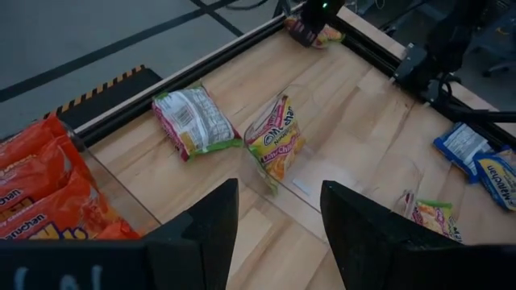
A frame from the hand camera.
<question>Along the gripper's forward direction, how far do the fingertips have left to the orange-red Maruchan packet at (x=24, y=144)? Reply in plain English.</question>
<answer>Only counting the approach direction, the orange-red Maruchan packet at (x=24, y=144) is forward of the fingertip plane by 165 mm.</answer>
<question>Is the orange-red Maruchan packet at (x=24, y=144) found on the right side of the jaws from the camera's view?</question>
<answer>nope</answer>
